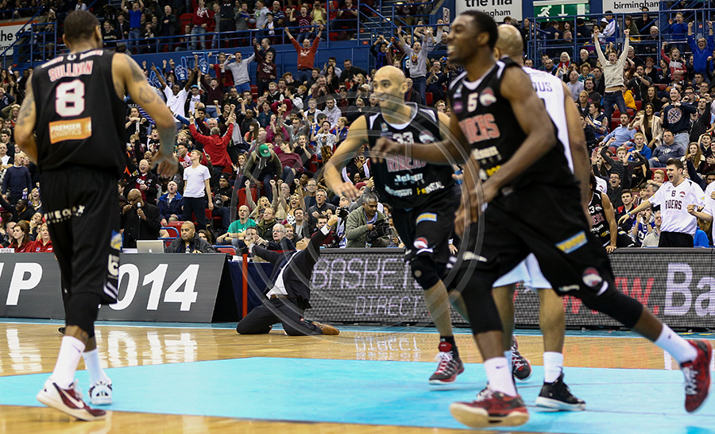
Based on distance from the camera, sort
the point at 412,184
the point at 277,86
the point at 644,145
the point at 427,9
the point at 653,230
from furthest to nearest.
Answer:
the point at 427,9, the point at 277,86, the point at 644,145, the point at 653,230, the point at 412,184

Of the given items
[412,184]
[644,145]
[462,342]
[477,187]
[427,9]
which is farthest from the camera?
[427,9]

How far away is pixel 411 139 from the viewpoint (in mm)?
6535

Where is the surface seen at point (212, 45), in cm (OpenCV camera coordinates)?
(-443, -523, 2697)

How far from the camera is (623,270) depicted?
11.7 metres

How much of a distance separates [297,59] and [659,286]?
1572 cm

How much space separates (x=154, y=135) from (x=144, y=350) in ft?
41.6

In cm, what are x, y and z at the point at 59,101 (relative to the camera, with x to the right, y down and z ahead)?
(-179, -69, 529)

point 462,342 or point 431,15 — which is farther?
point 431,15

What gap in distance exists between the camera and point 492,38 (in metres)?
4.65

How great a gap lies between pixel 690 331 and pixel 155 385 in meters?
7.55

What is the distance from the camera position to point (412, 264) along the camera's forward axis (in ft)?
20.8

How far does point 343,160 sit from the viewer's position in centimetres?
680

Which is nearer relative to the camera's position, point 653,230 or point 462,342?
point 462,342

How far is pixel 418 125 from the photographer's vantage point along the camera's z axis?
6.59 m

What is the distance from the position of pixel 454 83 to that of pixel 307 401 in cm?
218

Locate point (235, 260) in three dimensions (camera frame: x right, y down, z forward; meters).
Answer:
(-1.95, 0.69, 14.12)

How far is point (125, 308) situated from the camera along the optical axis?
570 inches

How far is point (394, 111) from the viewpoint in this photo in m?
6.54

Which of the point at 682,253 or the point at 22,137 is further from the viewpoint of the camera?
the point at 682,253

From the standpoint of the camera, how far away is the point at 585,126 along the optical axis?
17.3 metres

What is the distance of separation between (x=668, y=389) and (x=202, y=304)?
363 inches

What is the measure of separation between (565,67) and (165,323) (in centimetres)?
1139
